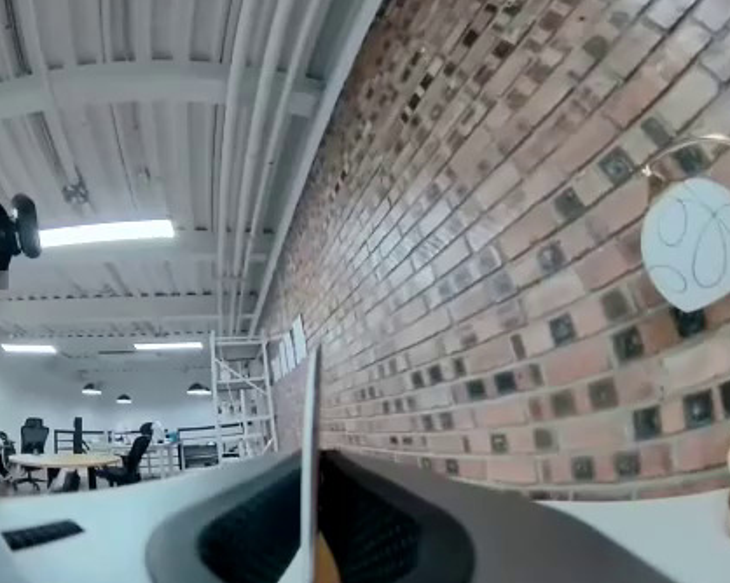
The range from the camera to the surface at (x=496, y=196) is 52.5 cm.
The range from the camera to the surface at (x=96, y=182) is 146.3 cm.
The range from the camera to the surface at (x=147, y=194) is 181.4 cm.
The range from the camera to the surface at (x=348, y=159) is 110.0 cm.
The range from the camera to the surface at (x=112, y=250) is 201.6 cm.
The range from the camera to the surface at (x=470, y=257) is 58.8 cm.
